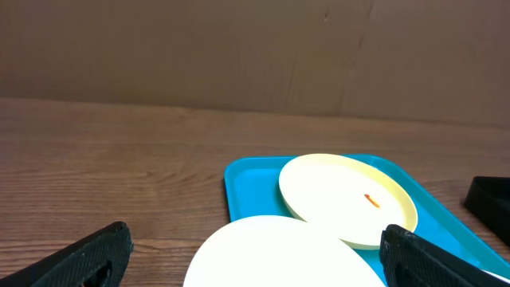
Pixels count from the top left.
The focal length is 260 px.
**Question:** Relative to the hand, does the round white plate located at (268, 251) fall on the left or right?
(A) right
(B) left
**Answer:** (A) right

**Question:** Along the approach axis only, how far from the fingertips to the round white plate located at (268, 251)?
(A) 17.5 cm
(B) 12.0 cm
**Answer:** (B) 12.0 cm

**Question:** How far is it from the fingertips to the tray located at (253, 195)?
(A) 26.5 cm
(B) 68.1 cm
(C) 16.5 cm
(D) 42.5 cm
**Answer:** (A) 26.5 cm

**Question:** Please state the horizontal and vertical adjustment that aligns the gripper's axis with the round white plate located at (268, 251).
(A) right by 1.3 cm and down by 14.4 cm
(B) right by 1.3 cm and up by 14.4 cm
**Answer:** (A) right by 1.3 cm and down by 14.4 cm

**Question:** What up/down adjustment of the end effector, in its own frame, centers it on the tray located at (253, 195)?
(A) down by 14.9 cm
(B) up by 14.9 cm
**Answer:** (A) down by 14.9 cm

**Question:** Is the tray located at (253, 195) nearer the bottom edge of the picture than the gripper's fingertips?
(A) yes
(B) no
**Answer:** (B) no

